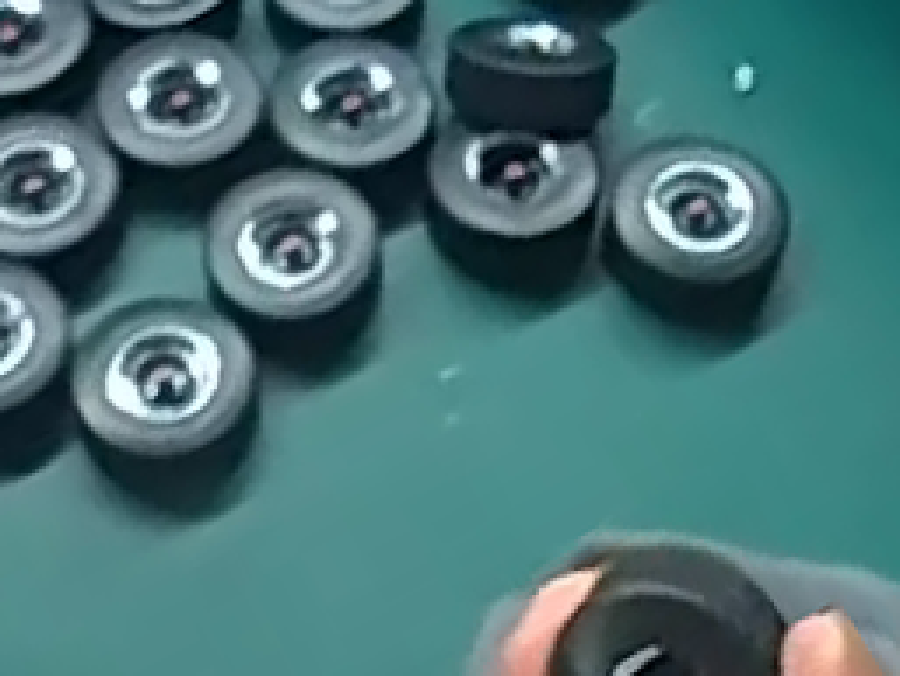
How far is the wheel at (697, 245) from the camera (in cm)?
46.3
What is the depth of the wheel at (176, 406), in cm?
44.0
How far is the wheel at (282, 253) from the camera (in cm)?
45.5
